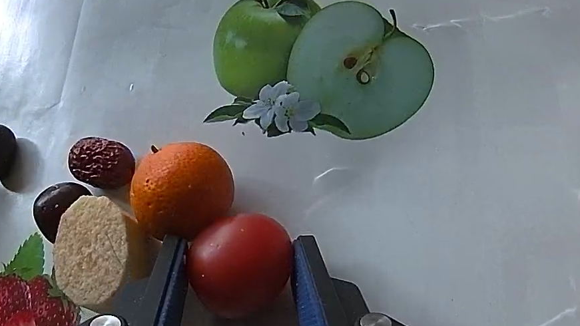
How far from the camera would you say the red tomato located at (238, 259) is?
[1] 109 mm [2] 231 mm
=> [1] 109 mm
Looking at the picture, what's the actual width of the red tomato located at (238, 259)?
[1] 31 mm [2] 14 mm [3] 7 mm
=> [1] 31 mm
